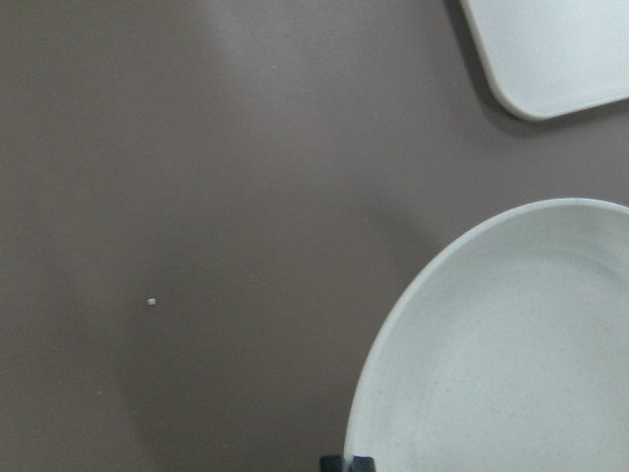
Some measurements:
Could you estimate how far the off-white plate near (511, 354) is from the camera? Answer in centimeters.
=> 19.8 cm.
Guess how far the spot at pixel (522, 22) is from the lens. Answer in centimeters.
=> 33.6 cm.
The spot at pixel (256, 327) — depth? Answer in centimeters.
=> 26.2 cm.
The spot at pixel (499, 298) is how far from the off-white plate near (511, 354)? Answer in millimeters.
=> 25 mm.
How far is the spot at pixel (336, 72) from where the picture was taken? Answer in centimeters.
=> 29.9 cm.
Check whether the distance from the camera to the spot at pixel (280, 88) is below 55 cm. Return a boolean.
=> True
